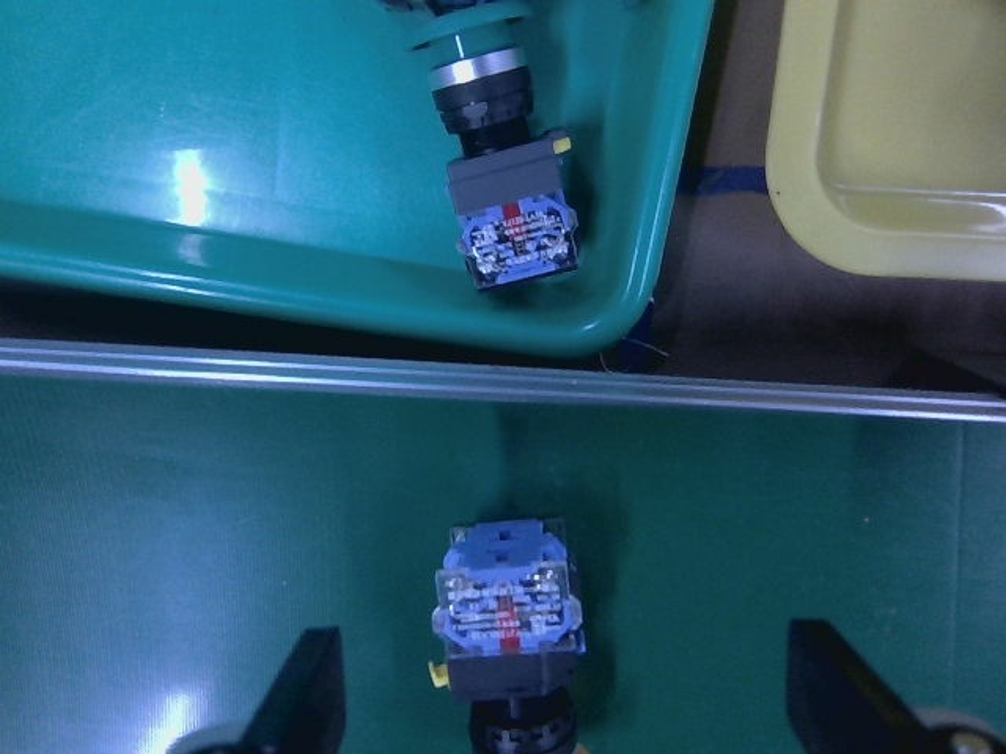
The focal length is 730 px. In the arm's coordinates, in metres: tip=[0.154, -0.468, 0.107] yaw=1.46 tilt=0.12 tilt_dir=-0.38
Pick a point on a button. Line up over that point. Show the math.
Button: at (510, 603)
Going straight down, the gripper lands at: (556, 588)
Gap right in the image: about -0.012 m
Gap up in the image: about -0.004 m
Image right, in the arm's axes = (cos(yaw), sin(yaw)) = (cos(1.46), sin(1.46)) = (0.111, 0.994)
Image up, in the arm's axes = (-sin(yaw), cos(yaw)) = (-0.994, 0.111)
Move = gap right * image right + gap up * image up = -0.012 * (0.111, 0.994) + (-0.004) * (-0.994, 0.111) = (0.003, -0.012) m
Goal = tip + move = (0.154, -0.468) + (0.003, -0.012) = (0.157, -0.480) m
Length of the move = sqrt(0.003^2 + (-0.012)^2) = 0.012 m
Lined up before moving (within 0.02 m)? 0.012 < 0.02, so yes
